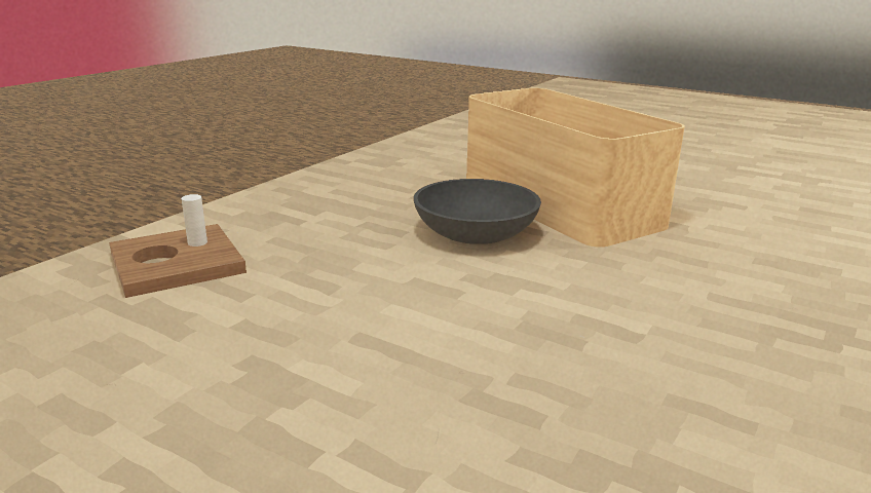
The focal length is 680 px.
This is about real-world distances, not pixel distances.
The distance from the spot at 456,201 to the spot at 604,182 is 113 millimeters.
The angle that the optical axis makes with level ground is 24°.
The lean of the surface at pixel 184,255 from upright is 90°.
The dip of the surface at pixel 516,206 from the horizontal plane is 52°.
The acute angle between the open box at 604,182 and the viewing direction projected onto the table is 32°.
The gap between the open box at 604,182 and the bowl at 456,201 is 9 millimeters.
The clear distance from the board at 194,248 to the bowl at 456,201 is 117 millimeters.
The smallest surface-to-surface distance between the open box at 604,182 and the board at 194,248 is 209 millimeters.
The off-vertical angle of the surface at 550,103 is 0°.
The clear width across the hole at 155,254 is 27 millimeters.
